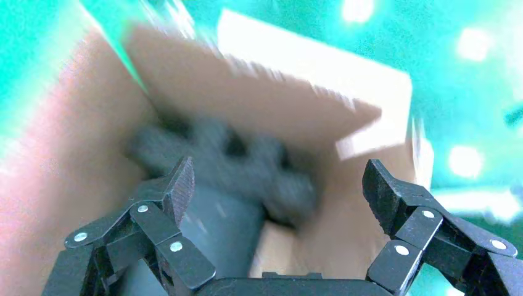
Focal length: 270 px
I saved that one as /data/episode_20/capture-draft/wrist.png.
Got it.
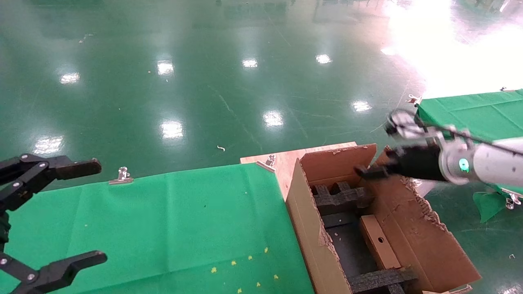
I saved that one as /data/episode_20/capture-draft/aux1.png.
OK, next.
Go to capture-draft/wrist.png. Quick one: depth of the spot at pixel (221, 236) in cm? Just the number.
38.9
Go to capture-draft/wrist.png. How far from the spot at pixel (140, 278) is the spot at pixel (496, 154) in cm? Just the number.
61.7
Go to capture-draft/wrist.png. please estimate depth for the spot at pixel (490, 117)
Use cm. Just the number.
48.6
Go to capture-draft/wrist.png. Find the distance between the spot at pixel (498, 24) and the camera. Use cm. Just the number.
51.9
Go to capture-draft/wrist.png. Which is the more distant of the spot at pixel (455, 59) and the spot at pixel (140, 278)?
spot at pixel (455, 59)
